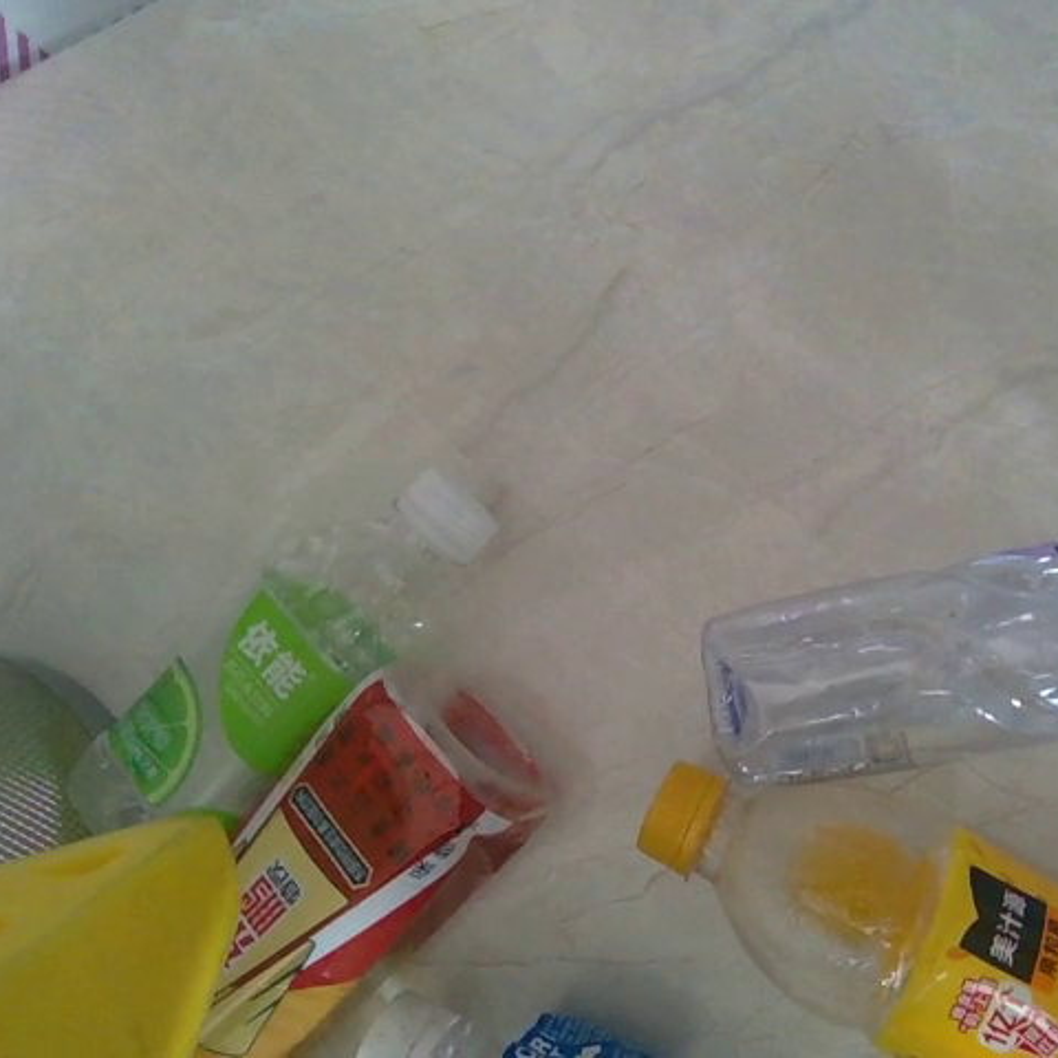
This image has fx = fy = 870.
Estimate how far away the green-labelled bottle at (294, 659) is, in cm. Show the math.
Actual span ≈ 16.3 cm
Opposite edges: (77, 808), (495, 524)
Apparent span = √((495 − 77)² + (808 − 524)²) = 505 px
Distance from the camera = focal length × actual span / apparent span = 870 × 16.3 / 505 = 28.1 cm
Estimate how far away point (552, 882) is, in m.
0.296
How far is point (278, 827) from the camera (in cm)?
25.2
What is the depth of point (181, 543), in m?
0.355
